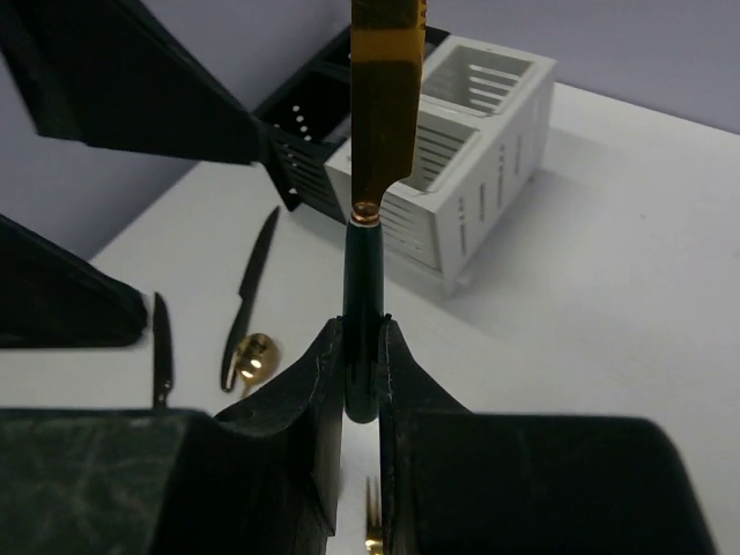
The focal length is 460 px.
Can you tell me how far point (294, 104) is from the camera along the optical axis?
43.4cm

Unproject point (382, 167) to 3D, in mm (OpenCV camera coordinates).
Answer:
(1, -27, 115)

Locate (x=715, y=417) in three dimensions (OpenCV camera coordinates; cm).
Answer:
(25.2, 10.7, 33.7)

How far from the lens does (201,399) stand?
1.379 ft

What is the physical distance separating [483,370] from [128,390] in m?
0.339

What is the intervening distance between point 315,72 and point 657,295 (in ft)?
1.222

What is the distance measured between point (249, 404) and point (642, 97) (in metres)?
0.574

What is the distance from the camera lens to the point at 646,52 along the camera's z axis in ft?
1.529

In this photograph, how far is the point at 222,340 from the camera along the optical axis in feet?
1.474

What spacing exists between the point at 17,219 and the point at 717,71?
748 millimetres

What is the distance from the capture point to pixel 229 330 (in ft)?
1.488

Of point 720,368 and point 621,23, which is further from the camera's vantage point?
point 621,23

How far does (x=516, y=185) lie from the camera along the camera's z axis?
0.437 meters

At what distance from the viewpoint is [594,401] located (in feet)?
1.174

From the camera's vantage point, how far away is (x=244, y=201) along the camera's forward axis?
543 millimetres

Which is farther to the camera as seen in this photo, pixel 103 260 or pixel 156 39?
pixel 103 260

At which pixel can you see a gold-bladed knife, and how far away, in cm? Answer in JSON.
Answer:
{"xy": [382, 104], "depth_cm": 10.6}

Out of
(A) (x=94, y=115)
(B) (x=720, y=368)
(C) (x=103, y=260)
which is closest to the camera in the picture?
(A) (x=94, y=115)

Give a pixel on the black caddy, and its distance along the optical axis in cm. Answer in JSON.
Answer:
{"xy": [310, 106], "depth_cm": 45.1}

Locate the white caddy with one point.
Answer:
(486, 110)
